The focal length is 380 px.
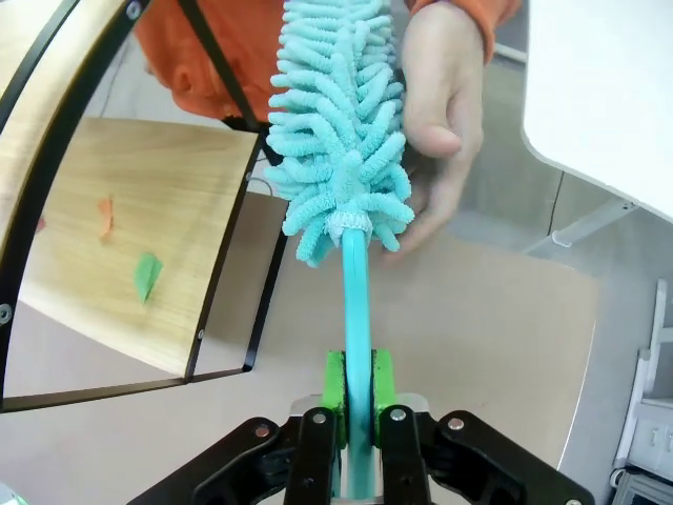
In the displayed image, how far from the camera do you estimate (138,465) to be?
40.2cm

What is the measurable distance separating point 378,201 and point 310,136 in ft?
0.124

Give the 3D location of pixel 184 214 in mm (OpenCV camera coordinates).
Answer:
(-119, -37, 284)

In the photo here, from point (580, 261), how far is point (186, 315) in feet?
4.650

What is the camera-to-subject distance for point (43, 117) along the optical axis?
0.101m

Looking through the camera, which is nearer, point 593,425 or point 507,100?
point 593,425

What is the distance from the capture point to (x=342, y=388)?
0.404 ft

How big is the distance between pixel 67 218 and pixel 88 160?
60 mm

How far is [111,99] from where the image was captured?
162.6cm

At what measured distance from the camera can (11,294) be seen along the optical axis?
0.332 feet

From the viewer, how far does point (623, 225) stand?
4.056 ft

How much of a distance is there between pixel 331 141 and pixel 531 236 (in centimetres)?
133.3

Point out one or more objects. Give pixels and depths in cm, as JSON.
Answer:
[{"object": "teal duster", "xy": [343, 136], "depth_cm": 14.1}]

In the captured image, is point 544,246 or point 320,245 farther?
point 544,246

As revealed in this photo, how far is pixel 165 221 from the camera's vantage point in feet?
0.934

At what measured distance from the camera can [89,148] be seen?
30.9cm

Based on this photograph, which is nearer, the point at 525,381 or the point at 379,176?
the point at 379,176

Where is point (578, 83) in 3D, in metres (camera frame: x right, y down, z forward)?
(0.382, -0.276, 0.462)
